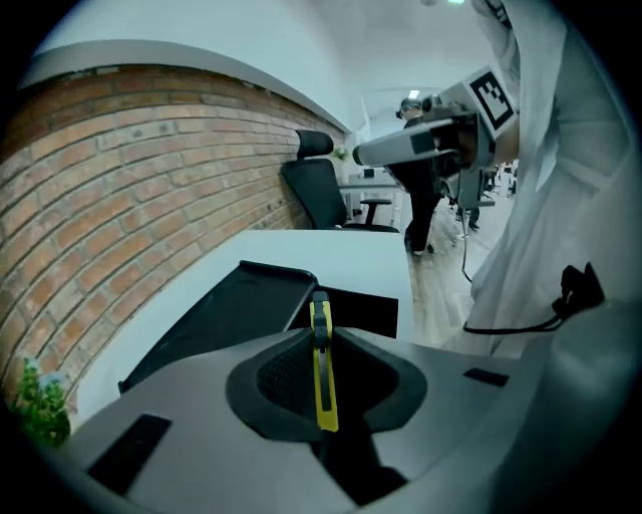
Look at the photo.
Say the depth of the spot seen at 226,317.
15 centimeters
How much deeper does the point at 437,272 sit in the image than the point at 342,260?
84 centimeters
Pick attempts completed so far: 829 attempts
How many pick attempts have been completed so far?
829 pick attempts have been completed so far.
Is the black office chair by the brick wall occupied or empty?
The office chair is empty.
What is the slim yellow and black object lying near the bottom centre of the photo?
A utility knife (box cutter)
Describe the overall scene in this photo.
A wide-angle view shows a bright indoor workspace with a brick wall on the left and a white table in front of it. A gripper is in the foreground, with another device carrying a black-and-white square marker at the upper right. An office chair and a person in dark clothes are in the background.
